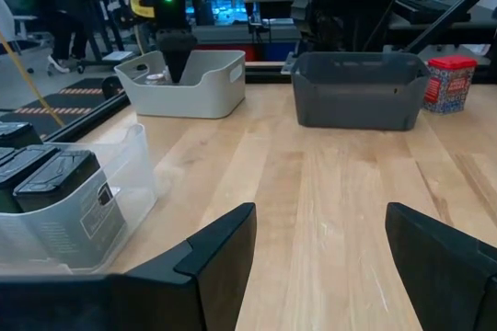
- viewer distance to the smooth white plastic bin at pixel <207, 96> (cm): 47
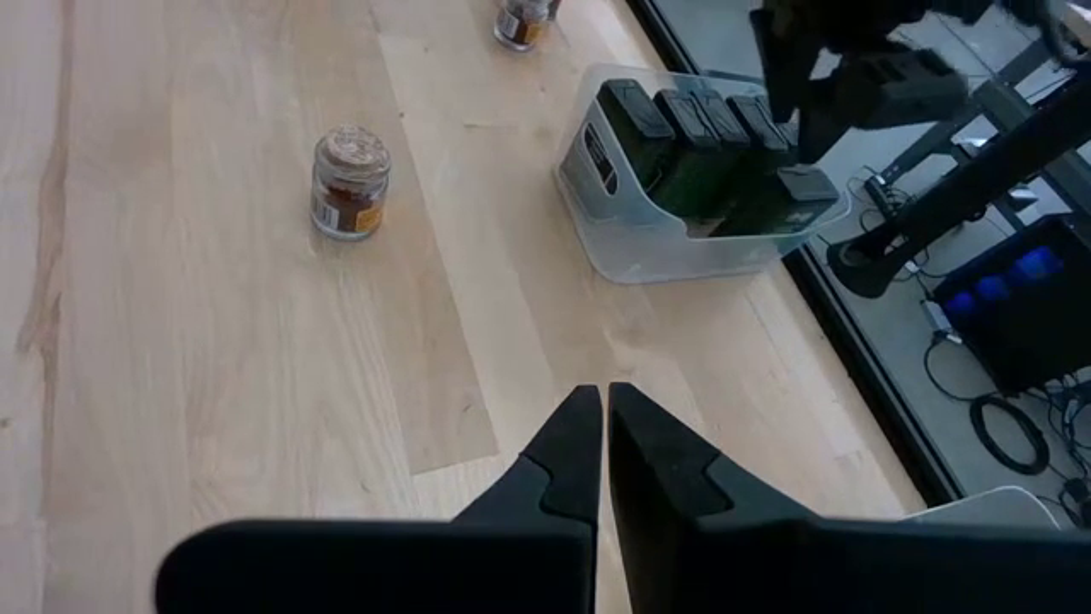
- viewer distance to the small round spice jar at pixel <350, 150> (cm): 29
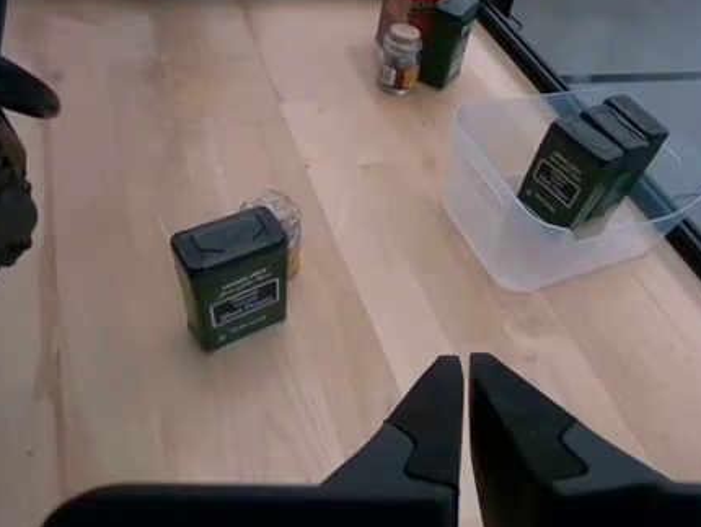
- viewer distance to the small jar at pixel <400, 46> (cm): 52
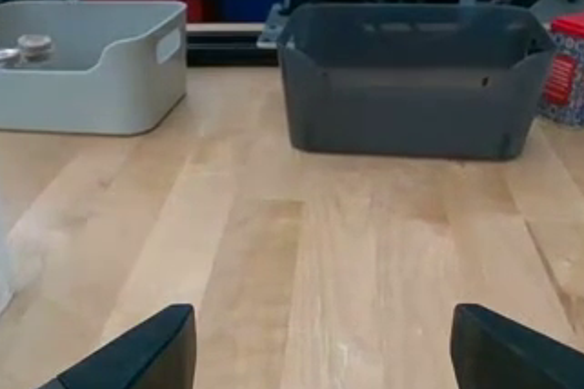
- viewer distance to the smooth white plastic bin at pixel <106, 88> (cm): 46
